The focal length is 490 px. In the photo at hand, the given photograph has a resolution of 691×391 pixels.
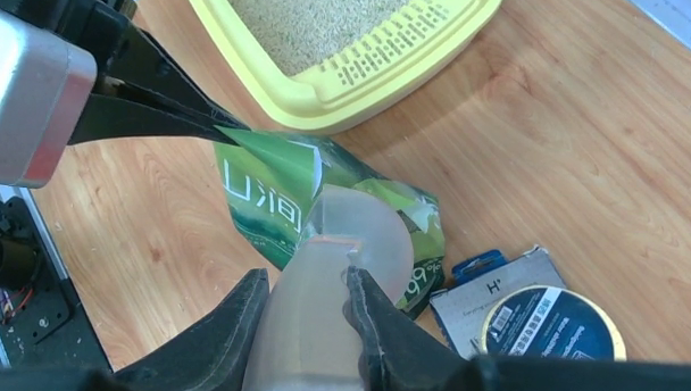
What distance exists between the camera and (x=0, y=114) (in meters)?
0.108

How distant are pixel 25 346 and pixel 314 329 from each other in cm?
62.3

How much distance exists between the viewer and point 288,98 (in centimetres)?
48.4

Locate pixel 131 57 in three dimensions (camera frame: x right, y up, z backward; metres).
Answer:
(-0.081, 0.052, -0.181)

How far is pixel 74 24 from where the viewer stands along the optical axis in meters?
0.157

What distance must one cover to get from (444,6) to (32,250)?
56.6 cm

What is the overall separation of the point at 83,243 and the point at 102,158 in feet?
0.381

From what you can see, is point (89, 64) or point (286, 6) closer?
point (89, 64)

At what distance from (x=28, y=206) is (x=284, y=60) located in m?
0.401

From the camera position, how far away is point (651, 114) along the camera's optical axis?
0.513 m

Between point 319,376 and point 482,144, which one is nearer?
point 319,376

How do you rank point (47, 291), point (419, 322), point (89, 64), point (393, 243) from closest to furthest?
point (89, 64)
point (393, 243)
point (419, 322)
point (47, 291)

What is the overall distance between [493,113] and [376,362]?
19.81 inches

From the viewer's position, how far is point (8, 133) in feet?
0.368

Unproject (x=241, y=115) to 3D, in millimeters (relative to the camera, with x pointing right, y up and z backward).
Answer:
(-130, 99, -603)

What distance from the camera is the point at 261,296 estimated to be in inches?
4.71

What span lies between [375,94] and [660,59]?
29.7 centimetres

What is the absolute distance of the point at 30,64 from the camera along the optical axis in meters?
0.109

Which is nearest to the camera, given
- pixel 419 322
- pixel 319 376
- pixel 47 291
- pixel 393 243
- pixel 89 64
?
pixel 319 376

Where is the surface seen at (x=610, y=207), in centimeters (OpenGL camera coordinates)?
(25.6, -1.2, -49.5)

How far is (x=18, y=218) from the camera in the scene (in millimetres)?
620

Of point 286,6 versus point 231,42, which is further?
point 286,6

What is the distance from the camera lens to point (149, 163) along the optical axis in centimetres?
61.1
